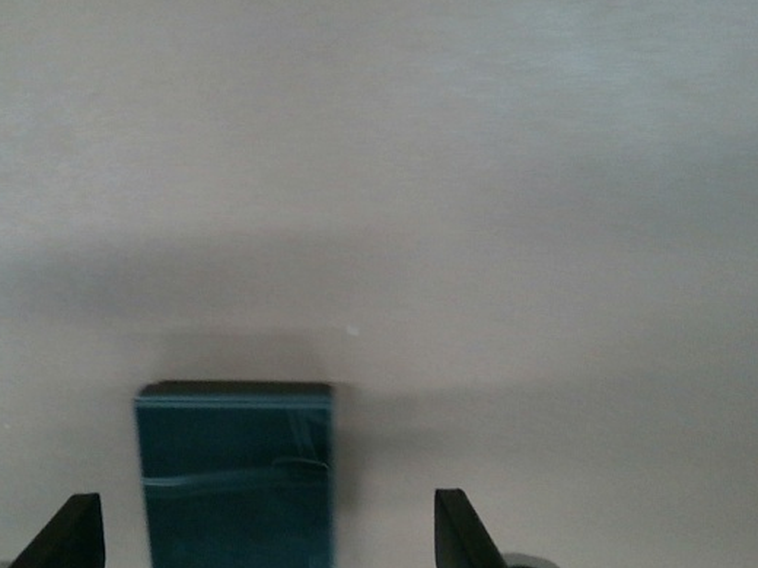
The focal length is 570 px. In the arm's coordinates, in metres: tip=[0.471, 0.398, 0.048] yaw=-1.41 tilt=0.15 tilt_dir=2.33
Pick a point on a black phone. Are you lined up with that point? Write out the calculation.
Black phone: at (238, 491)
Where the gripper would land: (286, 448)
Error right in the image ≈ -0.017 m
Error up in the image ≈ -0.018 m
Image right, in the arm's axes = (cos(yaw), sin(yaw)) = (cos(-1.41), sin(-1.41)) = (0.160, -0.987)
Image up, in the arm's axes = (-sin(yaw), cos(yaw)) = (0.987, 0.160)
Move = error right * image right + error up * image up = -0.017 * (0.160, -0.987) + (-0.018) * (0.987, 0.160) = (-0.020, 0.014) m
Target = tip + move = (0.471, 0.398) + (-0.020, 0.014) = (0.451, 0.412) m
Distance to move = sqrt((-0.020)^2 + 0.014^2) = 0.024 m
Lined up (within 0.02 m)? 0.024 >= 0.02, so no
